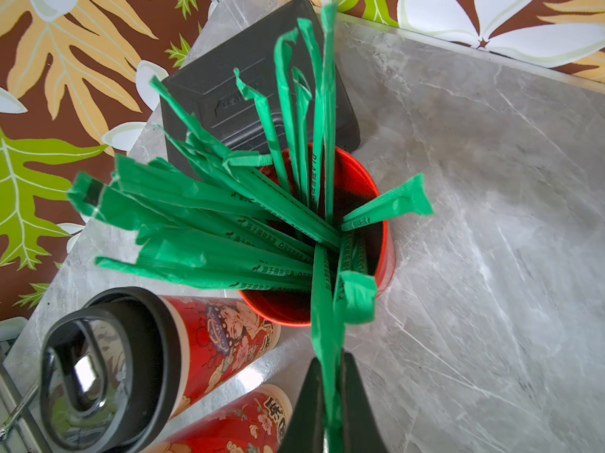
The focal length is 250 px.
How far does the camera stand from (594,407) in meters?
0.19

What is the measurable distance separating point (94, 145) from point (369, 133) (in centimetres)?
47.5

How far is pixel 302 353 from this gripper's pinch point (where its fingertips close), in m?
0.21

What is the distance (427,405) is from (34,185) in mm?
620

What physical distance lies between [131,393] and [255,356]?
0.421 ft

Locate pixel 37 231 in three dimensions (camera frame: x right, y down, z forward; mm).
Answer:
(-446, 8, 473)

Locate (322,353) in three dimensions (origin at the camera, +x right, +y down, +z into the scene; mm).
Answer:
(7, 39, 84)

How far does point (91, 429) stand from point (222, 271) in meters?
0.10

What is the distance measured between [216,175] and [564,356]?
314mm

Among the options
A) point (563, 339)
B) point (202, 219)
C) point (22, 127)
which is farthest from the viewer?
point (22, 127)

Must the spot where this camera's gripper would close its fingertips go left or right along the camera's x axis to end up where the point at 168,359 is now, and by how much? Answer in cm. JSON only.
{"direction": "left", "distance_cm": 8.2}

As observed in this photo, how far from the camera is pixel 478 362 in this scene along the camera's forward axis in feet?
0.75

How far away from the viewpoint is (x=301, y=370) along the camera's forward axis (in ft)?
0.94

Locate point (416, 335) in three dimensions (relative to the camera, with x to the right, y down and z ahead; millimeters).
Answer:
(117, 104, 251)

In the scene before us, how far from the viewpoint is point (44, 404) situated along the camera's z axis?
15.6 cm

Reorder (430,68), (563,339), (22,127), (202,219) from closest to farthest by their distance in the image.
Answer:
(202,219)
(563,339)
(430,68)
(22,127)

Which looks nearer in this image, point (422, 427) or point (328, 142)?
point (328, 142)

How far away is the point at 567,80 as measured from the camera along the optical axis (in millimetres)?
248

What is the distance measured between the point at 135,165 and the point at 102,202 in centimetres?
1.8

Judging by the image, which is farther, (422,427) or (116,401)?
(422,427)

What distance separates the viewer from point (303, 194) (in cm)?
17.3

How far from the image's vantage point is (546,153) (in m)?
0.24

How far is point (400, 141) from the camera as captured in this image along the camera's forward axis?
295 millimetres

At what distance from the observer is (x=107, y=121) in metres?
0.47

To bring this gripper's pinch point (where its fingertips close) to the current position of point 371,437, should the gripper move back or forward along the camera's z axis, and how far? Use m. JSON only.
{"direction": "back", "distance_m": 0.040}

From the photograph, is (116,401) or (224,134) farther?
(224,134)

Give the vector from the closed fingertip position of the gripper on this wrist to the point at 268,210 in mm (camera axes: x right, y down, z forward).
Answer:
(-31, -60, 79)
